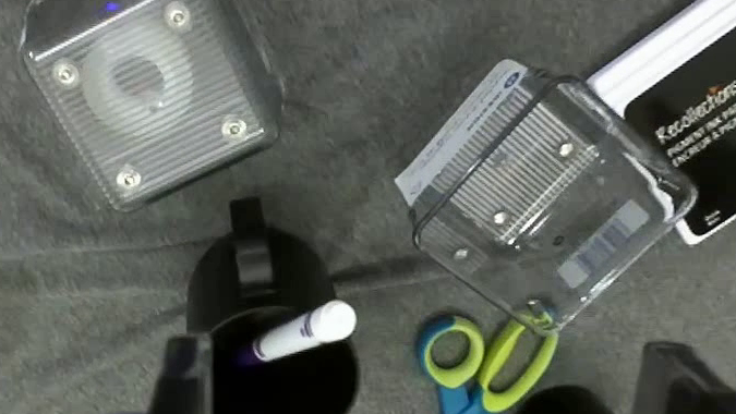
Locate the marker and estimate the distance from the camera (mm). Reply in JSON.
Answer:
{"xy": [298, 333], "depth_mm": 356}

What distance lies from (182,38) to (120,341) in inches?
8.61

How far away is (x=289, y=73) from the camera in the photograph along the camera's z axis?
1.381ft

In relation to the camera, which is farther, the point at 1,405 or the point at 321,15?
the point at 1,405

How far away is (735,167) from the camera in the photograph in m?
0.470

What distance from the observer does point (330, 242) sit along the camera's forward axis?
0.468 meters

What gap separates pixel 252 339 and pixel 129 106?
0.506ft

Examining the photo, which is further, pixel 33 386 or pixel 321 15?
pixel 33 386

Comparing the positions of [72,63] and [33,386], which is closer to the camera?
[72,63]

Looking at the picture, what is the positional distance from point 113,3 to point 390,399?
0.313 metres

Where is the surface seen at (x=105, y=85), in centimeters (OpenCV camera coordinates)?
(-10.9, -5.1, 32.9)

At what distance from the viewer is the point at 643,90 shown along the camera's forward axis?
0.442 meters

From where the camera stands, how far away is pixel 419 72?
434 millimetres

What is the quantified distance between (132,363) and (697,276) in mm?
353

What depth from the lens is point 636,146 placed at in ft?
1.293

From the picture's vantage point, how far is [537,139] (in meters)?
0.387

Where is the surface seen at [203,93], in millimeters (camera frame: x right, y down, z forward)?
(-70, -48, 339)

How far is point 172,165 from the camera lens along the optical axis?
349 millimetres
